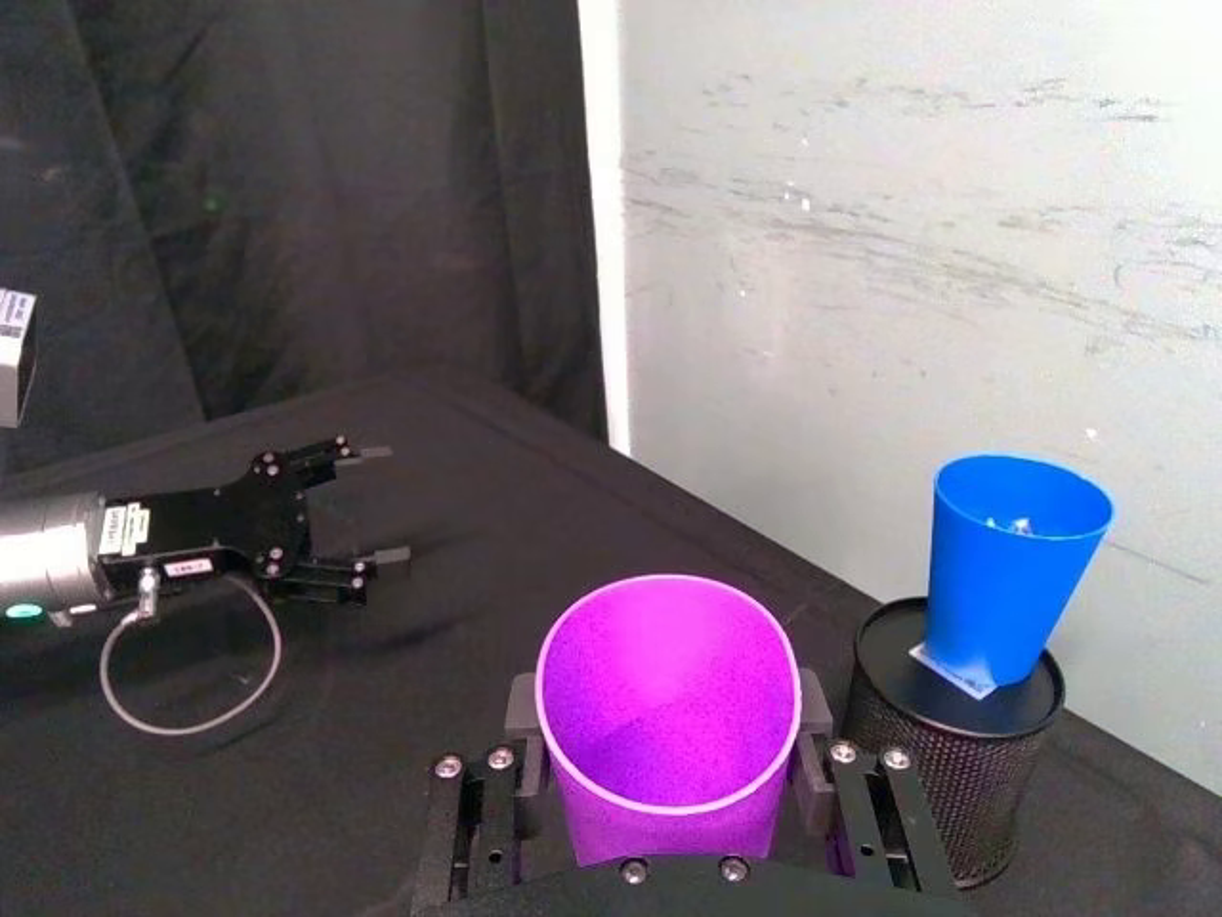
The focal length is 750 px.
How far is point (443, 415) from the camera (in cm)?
78.6
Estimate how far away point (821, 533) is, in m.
0.912
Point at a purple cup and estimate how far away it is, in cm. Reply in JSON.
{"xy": [669, 692], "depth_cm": 17.3}
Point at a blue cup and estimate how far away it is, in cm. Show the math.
Position in the image: (995, 600)
Opposite edges: (973, 671), (1035, 461)
Size in pixels = √((1035 − 973)² + (671 − 461)²) = 219 px
Actual size ≈ 9.2 cm
Depth = focal length × actual size / size in pixels = 750 × 9.2 / 219 = 31.5 cm
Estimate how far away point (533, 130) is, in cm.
88.8
